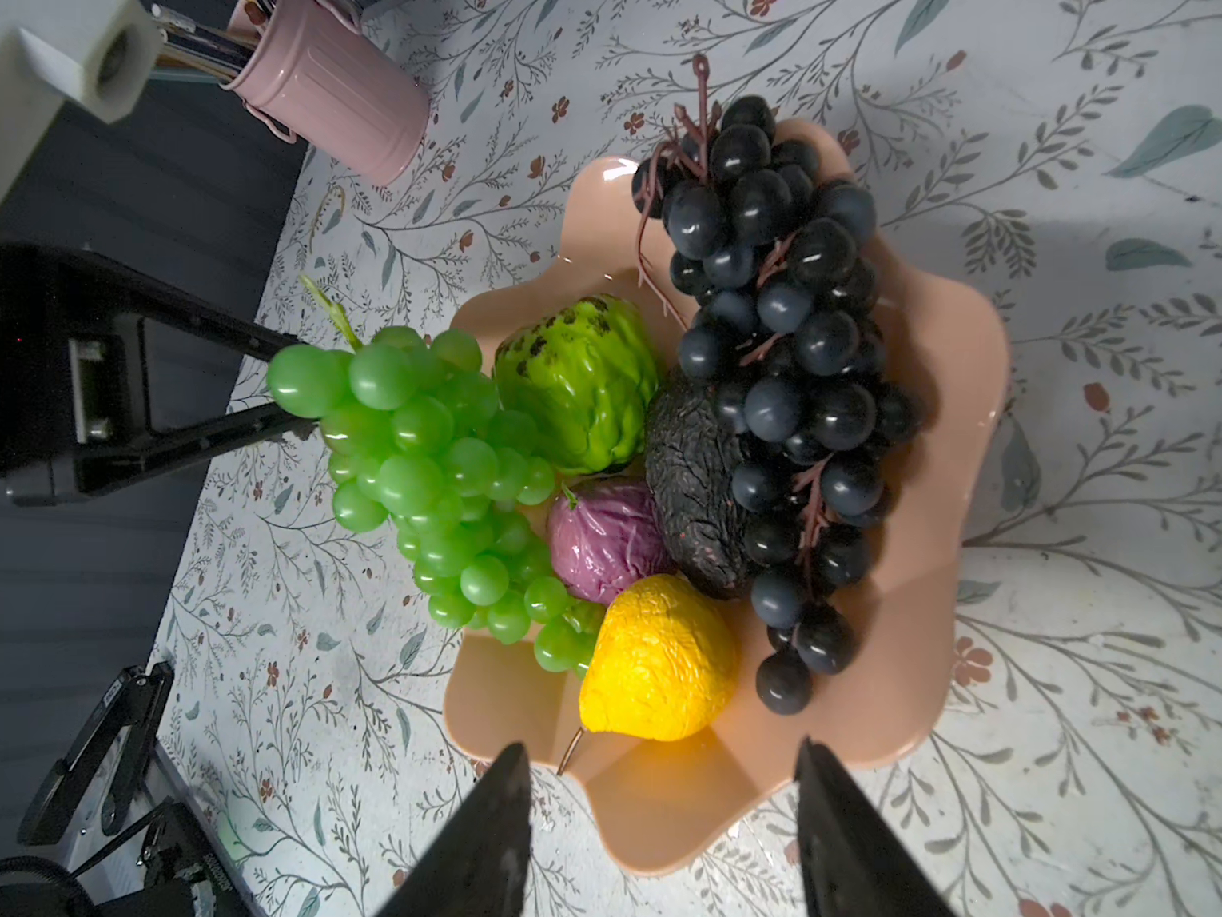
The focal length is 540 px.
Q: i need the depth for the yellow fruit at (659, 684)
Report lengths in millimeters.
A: Approximately 177 mm.
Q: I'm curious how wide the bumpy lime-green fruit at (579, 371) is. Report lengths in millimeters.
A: Best guess: 54 mm.
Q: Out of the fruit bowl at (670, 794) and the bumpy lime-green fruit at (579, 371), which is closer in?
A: The closer one is the fruit bowl.
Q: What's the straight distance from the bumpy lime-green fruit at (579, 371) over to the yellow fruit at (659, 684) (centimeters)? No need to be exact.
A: About 11 cm, straight-line.
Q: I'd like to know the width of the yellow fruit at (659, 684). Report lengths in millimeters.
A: About 50 mm, judging by the image.
